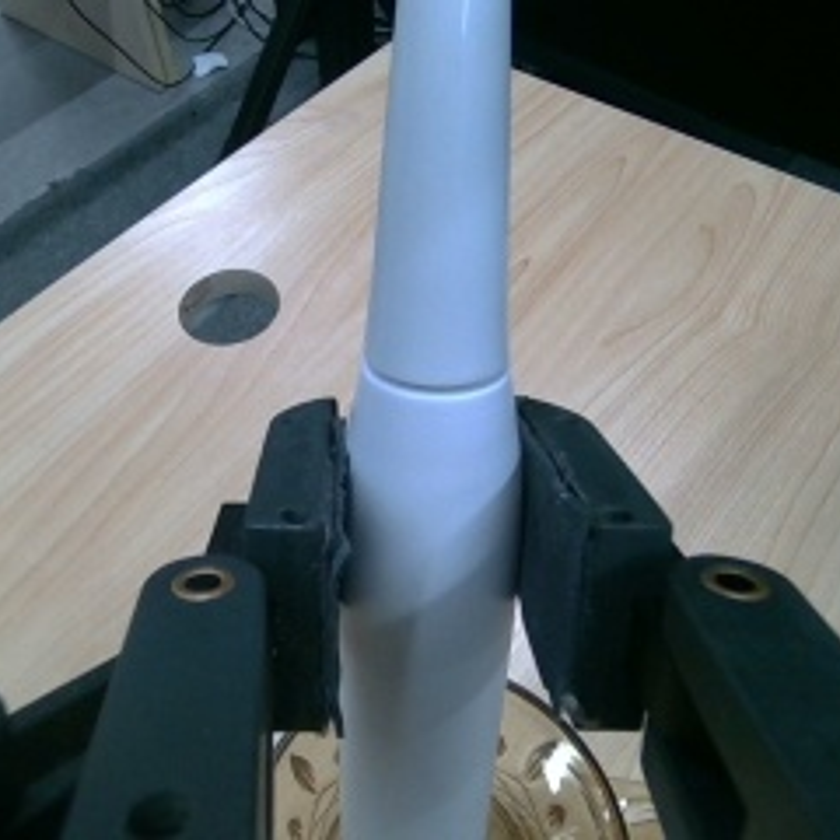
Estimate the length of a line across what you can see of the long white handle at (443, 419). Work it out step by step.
Real size ≈ 1.9 cm
Edges: (351, 418), (516, 421)
Size in pixels = sqrt((516 - 351)^2 + (421 - 418)^2) = 165 px
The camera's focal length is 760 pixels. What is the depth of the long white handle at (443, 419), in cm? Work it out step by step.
Distance from the camera = focal length * real size / size in pixels = 760 * 1.9 / 165 = 8.8 cm
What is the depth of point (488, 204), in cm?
7.8
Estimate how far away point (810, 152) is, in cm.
105.6
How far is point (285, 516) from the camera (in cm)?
7.8
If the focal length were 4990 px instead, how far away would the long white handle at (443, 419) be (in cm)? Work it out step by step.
Distance from the camera = focal length * real size / size in pixels = 4990 * 1.9 / 165 = 57.5 cm
